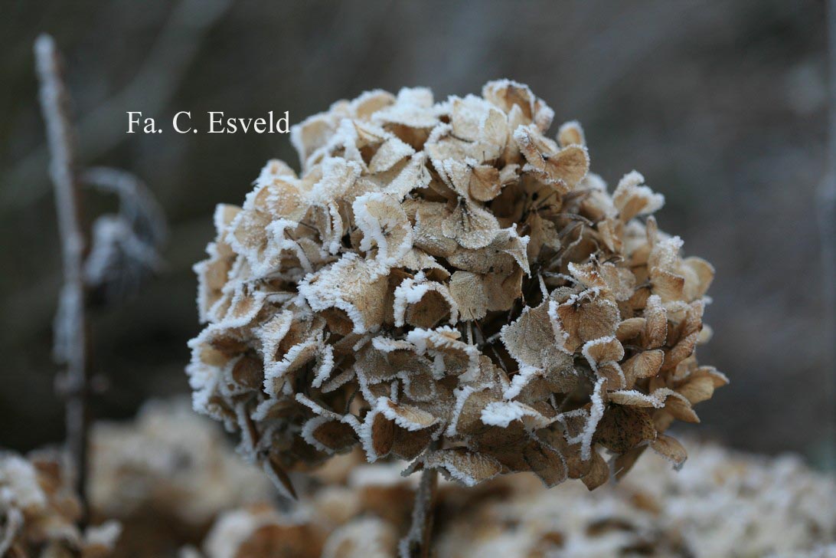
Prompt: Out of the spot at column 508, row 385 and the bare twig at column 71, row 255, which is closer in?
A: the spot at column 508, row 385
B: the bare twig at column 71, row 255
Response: A

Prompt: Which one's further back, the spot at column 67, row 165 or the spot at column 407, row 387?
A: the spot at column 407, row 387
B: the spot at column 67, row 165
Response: B

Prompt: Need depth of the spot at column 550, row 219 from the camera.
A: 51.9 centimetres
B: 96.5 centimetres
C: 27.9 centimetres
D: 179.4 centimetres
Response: C

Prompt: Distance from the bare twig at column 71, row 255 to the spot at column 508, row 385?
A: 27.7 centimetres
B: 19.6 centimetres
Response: B

